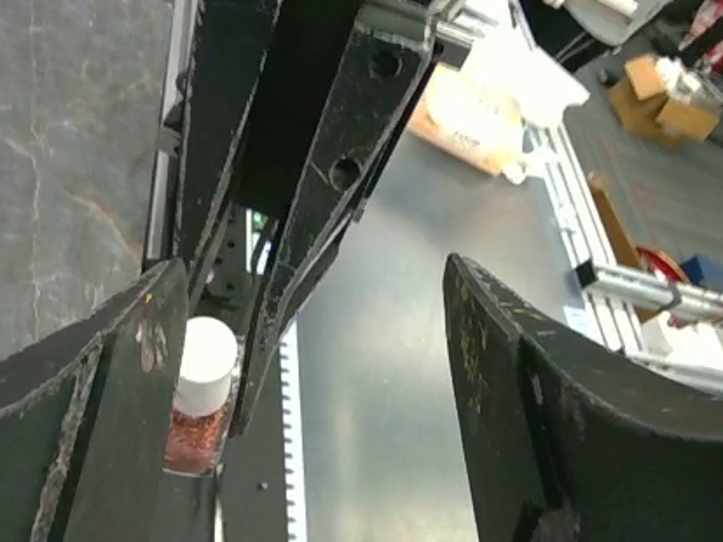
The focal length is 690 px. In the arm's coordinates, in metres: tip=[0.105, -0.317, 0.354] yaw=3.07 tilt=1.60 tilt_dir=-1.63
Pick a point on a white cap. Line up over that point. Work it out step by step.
White cap: pixel (210, 359)
Where the gripper would land: (225, 373)
Offset right in the picture ≈ -0.011 m
Offset up in the picture ≈ -0.007 m, after correcting for the viewing angle (in raw pixels, the point is above the landing spot)
Picture right, in the arm's axes = (cos(yaw), sin(yaw)) = (cos(3.07), sin(3.07)) = (-0.997, 0.072)
Picture up, in the arm's axes = (-sin(yaw), cos(yaw)) = (-0.072, -0.997)
Move = offset right * picture right + offset up * picture up = -0.011 * (-0.997, 0.072) + (-0.007) * (-0.072, -0.997) = (0.011, 0.006) m
Target = tip + move = (0.105, -0.317) + (0.011, 0.006) = (0.116, -0.311) m
Length of the move = sqrt(0.011^2 + 0.006^2) = 0.013 m
Already lined up (within 0.02 m)? 0.013 < 0.02, so yes
